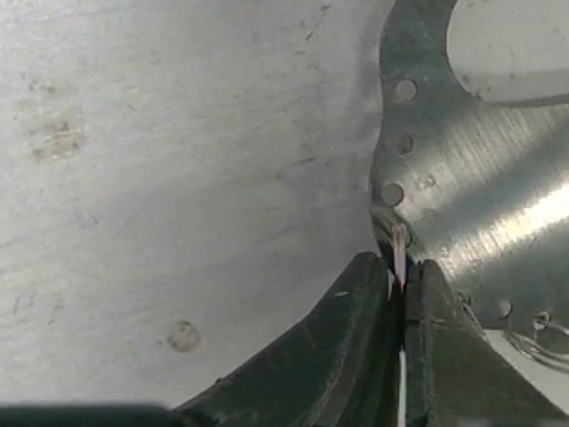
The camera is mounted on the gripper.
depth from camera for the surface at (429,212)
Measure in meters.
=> Estimated at 0.162 meters.
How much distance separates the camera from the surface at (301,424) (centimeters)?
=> 7.4 centimeters or so.
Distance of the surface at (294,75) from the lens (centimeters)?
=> About 15.4 centimeters.
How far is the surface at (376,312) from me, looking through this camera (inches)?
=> Around 4.4 inches.
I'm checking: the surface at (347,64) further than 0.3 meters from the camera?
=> No.
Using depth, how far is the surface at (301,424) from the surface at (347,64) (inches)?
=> That's roughly 3.7 inches.
